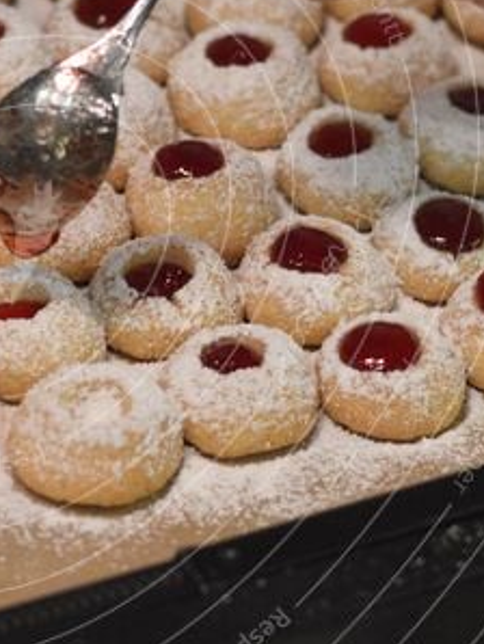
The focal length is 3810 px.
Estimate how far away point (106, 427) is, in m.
0.796
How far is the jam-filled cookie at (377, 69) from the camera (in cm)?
90.0
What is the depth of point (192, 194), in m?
0.857
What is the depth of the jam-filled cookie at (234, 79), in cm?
88.7
